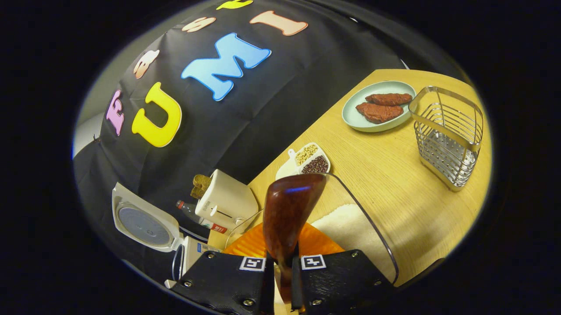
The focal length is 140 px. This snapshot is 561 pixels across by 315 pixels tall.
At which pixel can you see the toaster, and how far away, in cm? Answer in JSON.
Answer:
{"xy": [225, 199], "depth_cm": 29.9}

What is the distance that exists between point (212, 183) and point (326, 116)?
0.425 meters

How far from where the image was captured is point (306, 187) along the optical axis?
0.212 ft

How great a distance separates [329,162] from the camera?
0.992ft

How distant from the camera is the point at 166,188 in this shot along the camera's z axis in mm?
580

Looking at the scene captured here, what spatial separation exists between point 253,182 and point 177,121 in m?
0.455

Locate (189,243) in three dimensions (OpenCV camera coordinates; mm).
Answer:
(-202, 206, 204)

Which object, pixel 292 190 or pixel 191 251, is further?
pixel 191 251

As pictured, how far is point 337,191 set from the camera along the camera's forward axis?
231mm

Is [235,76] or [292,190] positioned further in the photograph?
[235,76]

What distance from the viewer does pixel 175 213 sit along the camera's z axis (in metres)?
0.672

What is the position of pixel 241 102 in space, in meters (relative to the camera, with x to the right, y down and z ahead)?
(-0.163, -0.264, 0.508)

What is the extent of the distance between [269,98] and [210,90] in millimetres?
260

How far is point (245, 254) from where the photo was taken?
7.4 cm

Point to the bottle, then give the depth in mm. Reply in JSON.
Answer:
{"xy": [199, 218], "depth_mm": 324}

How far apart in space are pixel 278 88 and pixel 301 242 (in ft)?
1.859

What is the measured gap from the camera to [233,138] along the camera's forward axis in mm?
562

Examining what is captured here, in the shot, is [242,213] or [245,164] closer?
[242,213]

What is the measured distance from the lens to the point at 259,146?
0.591 m

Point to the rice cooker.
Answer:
(144, 225)
